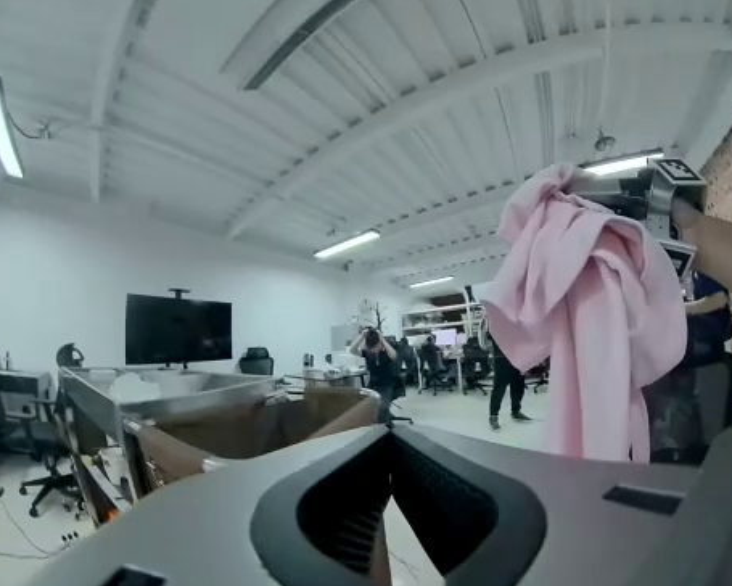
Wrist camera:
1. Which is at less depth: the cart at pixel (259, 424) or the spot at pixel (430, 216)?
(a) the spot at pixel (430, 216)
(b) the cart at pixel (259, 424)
b
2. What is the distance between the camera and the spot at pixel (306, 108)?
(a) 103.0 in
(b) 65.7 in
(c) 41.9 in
b
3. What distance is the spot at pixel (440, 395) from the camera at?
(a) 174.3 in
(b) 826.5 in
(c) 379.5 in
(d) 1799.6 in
a
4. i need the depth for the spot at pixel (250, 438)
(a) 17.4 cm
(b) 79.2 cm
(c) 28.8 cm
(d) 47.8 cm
d
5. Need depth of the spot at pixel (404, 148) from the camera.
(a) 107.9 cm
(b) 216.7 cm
b
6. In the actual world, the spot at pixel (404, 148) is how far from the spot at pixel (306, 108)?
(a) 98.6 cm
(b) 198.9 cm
a
